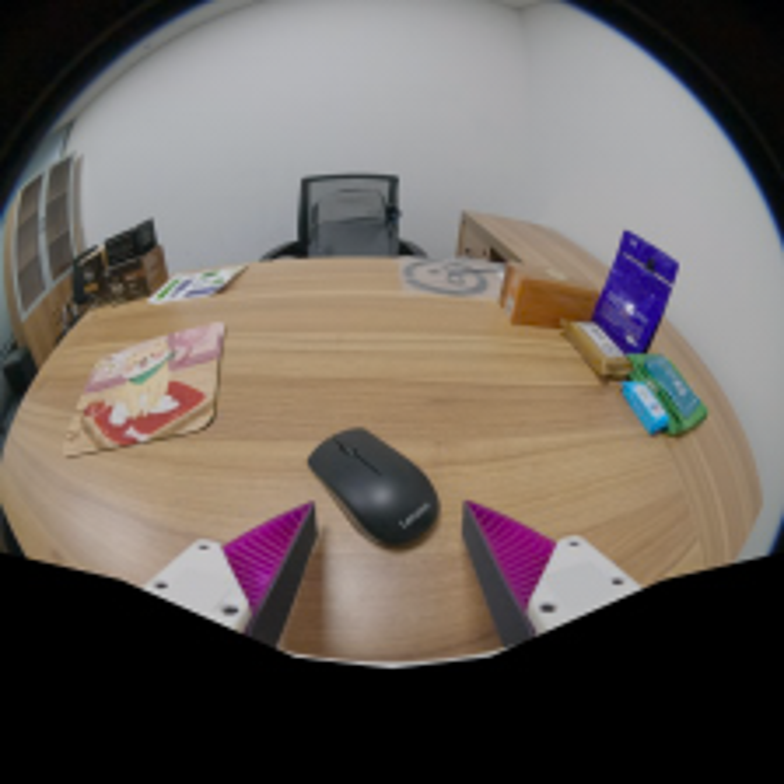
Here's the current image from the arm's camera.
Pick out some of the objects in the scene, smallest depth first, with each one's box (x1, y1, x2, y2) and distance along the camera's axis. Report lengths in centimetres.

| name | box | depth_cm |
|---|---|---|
| black computer mouse | [308, 427, 441, 546] | 19.6 |
| blue plastic pouch | [623, 382, 668, 434] | 29.9 |
| blue plastic pouch | [592, 231, 679, 354] | 36.1 |
| brown snack packet | [560, 322, 630, 382] | 36.2 |
| brown wooden box | [500, 262, 598, 329] | 39.6 |
| green and white paper | [147, 266, 245, 304] | 51.3 |
| black office chair | [262, 175, 427, 259] | 103.2 |

